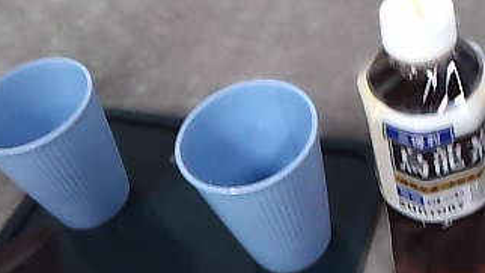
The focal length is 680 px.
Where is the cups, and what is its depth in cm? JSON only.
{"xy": [53, 139], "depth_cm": 41.4}
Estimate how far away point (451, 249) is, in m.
0.352
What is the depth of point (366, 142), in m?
0.494
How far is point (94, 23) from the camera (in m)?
0.669
